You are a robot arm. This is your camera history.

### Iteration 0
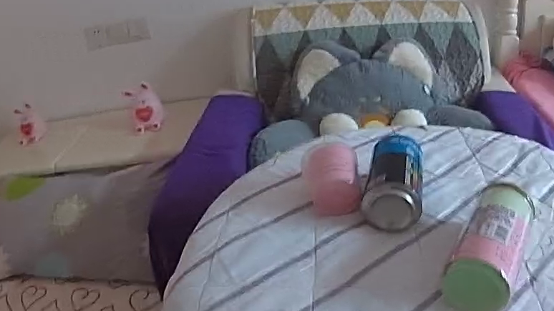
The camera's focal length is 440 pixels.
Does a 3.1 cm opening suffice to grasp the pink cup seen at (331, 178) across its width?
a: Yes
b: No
b
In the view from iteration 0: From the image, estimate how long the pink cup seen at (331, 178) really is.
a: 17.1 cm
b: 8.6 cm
b
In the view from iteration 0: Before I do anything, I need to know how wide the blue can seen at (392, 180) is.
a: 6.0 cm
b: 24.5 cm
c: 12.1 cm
a

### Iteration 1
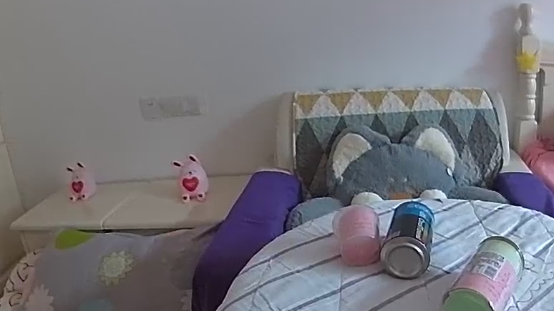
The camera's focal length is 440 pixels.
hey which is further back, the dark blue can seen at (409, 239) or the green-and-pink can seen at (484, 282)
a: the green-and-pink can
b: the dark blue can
b
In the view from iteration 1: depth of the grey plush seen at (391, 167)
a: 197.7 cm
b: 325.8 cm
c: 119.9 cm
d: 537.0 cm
c
